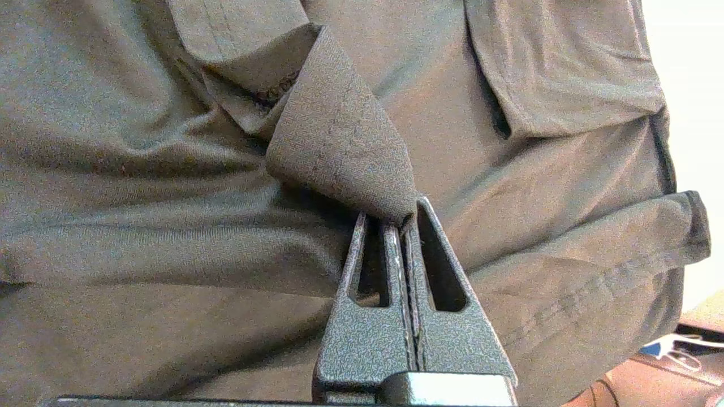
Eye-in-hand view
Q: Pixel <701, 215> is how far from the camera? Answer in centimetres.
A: 30.3
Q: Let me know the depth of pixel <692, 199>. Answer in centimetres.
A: 29.7
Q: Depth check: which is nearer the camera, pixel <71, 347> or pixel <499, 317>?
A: pixel <71, 347>
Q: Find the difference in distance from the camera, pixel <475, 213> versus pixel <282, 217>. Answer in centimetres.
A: 6.3
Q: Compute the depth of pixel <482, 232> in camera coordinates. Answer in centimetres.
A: 21.0
